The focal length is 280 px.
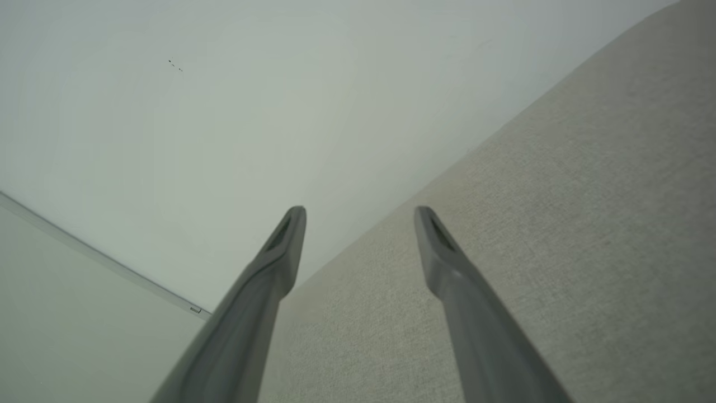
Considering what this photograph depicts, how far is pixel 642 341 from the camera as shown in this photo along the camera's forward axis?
0.14 meters

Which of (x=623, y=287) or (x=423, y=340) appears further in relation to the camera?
(x=423, y=340)

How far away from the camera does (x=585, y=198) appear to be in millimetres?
219

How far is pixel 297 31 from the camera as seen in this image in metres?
0.52

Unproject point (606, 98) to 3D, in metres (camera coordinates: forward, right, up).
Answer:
(0.272, 0.261, 0.104)

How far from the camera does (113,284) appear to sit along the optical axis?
859 mm

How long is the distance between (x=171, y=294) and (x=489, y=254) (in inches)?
43.74

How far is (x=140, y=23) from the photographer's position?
0.54 m

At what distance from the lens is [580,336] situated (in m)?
0.17

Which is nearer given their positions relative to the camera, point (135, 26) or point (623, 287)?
point (623, 287)

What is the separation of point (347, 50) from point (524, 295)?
512 millimetres

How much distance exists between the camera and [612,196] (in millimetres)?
204

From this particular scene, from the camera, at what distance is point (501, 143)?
368 mm

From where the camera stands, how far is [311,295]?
51.0cm

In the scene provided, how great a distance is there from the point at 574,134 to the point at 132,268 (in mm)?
1243

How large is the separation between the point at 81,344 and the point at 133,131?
627 millimetres

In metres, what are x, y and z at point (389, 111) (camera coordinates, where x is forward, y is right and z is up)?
(0.583, 0.070, 0.184)

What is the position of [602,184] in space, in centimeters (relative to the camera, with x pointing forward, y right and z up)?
(21.6, 20.2, 1.1)

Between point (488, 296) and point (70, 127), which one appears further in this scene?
point (70, 127)

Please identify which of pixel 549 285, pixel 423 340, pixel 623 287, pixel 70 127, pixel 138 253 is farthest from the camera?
pixel 138 253

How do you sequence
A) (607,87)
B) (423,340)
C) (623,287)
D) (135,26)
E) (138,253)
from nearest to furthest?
1. (623,287)
2. (423,340)
3. (607,87)
4. (135,26)
5. (138,253)

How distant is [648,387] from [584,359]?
0.03m

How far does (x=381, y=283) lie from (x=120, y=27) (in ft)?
2.41
